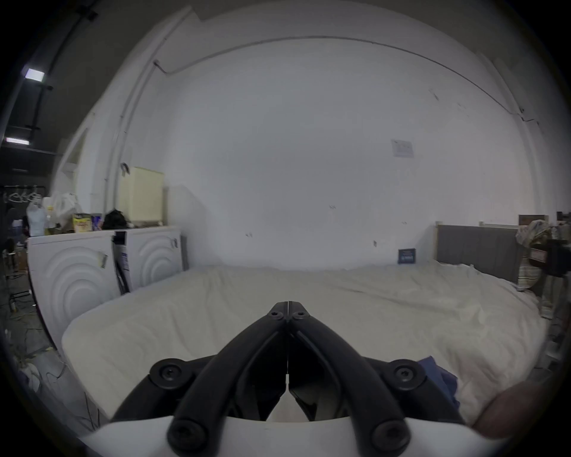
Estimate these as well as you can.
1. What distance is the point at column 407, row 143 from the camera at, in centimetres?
110.0 centimetres
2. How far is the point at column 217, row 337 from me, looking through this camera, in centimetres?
41.8 centimetres
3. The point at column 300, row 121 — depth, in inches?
47.9 inches
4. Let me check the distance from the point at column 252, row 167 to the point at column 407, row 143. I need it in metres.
1.358 metres
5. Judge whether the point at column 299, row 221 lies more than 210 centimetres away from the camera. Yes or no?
no
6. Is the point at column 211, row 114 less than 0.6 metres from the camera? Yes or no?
no
